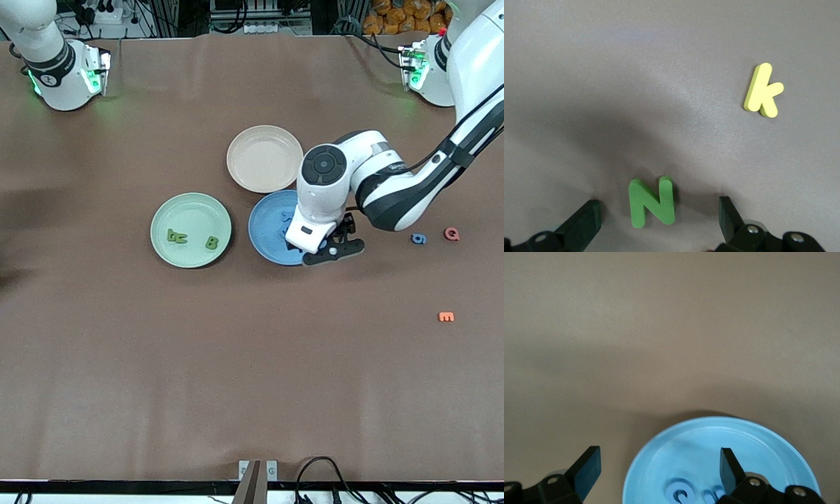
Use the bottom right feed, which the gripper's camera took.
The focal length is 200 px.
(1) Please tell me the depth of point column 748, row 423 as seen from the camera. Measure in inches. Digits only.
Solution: 7.4
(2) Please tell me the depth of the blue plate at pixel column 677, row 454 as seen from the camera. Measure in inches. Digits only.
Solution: 8.6
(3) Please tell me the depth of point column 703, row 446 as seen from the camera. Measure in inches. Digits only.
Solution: 8.5
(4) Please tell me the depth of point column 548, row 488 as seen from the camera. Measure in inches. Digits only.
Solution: 3.8
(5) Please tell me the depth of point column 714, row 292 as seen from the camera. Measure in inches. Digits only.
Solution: 8.1
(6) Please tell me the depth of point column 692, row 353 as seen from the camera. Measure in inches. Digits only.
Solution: 8.4
